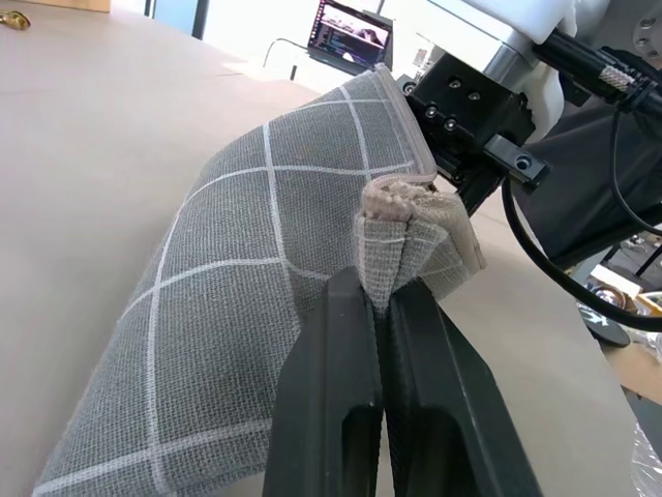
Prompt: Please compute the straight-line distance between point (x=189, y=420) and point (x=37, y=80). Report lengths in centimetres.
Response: That's roughly 30.6 centimetres.

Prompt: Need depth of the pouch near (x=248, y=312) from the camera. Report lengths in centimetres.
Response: 9.5 centimetres or so.

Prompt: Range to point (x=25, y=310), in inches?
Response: I'd say 4.9 inches.

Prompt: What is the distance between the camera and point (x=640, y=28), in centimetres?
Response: About 15.3 centimetres from the camera.

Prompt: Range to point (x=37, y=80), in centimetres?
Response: 28.1 centimetres or so.

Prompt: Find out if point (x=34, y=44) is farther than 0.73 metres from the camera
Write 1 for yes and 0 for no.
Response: 0

